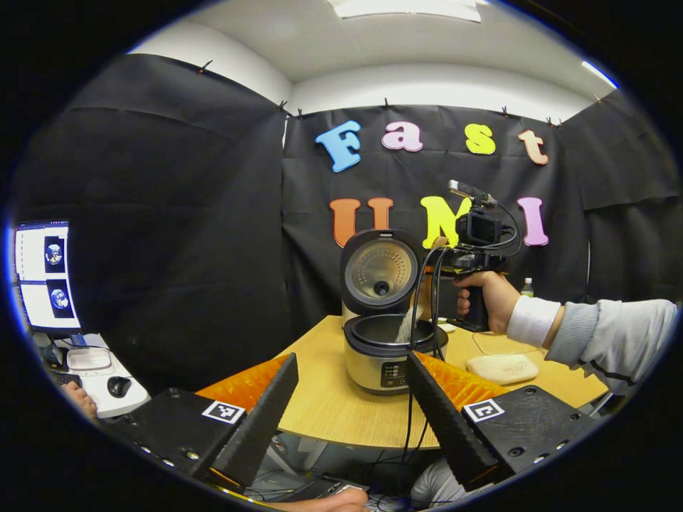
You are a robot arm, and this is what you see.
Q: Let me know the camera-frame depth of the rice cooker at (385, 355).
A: Its depth is about 38.3 centimetres.
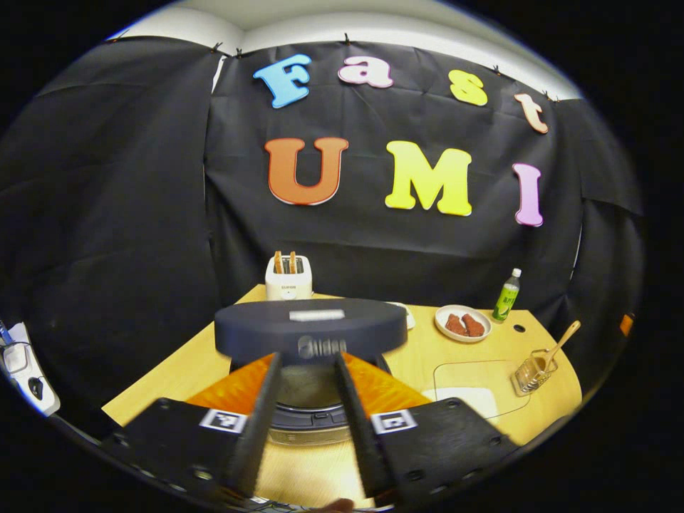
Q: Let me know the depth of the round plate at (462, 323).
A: Its depth is about 62.6 centimetres.
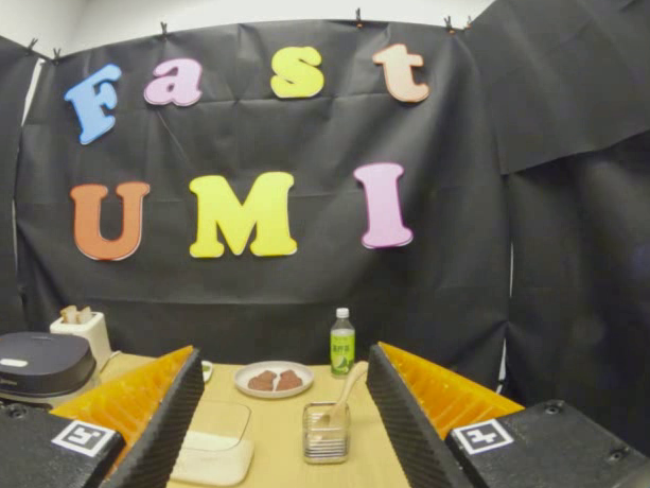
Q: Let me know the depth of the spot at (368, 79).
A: Its depth is about 107.2 centimetres.
